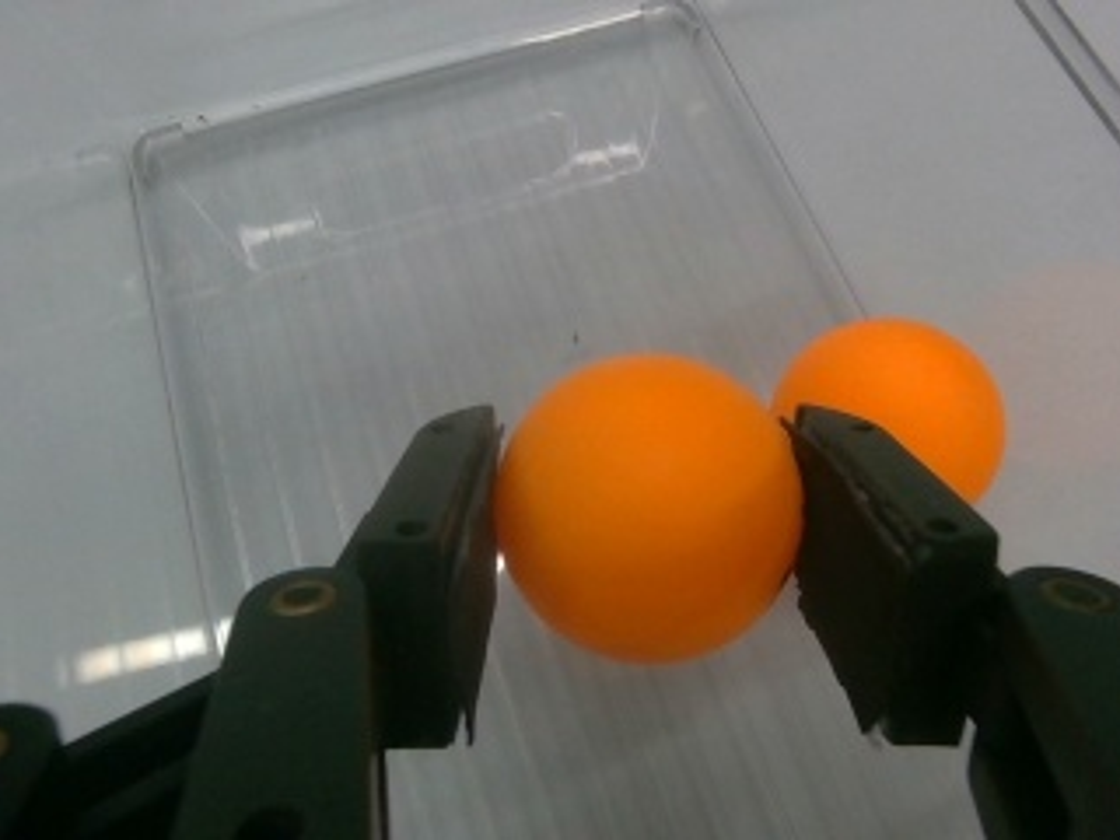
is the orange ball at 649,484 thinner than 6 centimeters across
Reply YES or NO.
YES
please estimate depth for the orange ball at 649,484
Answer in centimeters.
Depth: 8.2 centimeters.
